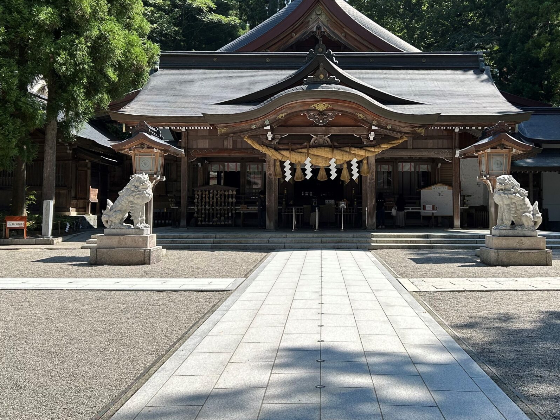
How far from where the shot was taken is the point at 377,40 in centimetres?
1988

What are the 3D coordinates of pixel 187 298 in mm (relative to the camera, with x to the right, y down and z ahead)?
(-1203, 1157, 7509)

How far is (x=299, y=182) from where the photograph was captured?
2004 centimetres

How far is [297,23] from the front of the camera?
20140 millimetres

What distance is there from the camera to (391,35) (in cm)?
2304

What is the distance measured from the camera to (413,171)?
62.5ft

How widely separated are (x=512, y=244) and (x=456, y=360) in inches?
264

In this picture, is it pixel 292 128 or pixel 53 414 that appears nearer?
pixel 53 414

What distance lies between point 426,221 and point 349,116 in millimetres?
5237

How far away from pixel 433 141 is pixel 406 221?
10.6 ft

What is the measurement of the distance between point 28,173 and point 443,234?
15443 millimetres

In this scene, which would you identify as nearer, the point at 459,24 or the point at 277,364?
the point at 277,364

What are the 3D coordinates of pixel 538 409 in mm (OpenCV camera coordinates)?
(1653, 1272, 3511)

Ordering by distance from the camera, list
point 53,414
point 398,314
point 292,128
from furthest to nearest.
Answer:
1. point 292,128
2. point 398,314
3. point 53,414

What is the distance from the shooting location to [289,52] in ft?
65.2

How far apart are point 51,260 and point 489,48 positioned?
25.7 m

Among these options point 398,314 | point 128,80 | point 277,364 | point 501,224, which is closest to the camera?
point 277,364

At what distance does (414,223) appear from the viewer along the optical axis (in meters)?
18.4

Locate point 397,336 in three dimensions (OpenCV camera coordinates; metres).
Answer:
(1.10, 1.18, 5.18)

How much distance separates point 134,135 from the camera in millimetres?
11644

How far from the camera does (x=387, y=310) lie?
633 cm

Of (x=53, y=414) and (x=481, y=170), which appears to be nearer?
(x=53, y=414)

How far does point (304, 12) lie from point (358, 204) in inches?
291
